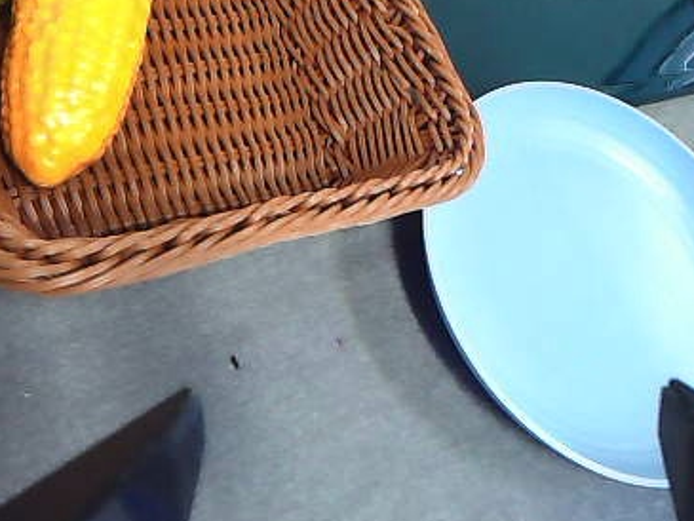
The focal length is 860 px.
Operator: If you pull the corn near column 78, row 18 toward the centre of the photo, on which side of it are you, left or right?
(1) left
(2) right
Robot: 2
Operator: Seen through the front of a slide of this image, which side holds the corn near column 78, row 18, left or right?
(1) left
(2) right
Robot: 1
